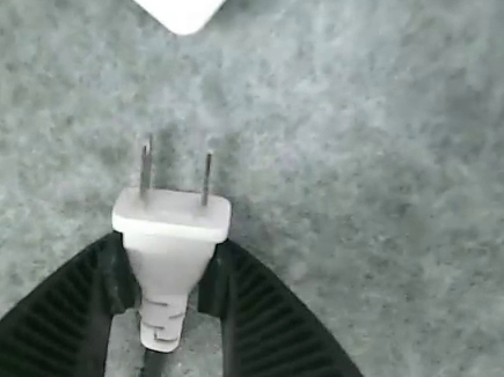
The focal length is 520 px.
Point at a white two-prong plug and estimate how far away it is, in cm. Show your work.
Position in the image: (172, 229)
Edges: (112, 221), (206, 263)
Size in the image = sqrt((206 - 112)^2 + (263 - 221)^2) = 103 px
Real size ≈ 2.2 cm
Distance = focal length * real size / size in the image = 520 * 2.2 / 103 = 11.1 cm
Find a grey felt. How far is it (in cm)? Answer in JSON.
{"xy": [367, 90], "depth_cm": 11.1}
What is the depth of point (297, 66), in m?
0.109
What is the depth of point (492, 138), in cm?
11.5
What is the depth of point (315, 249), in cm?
12.3
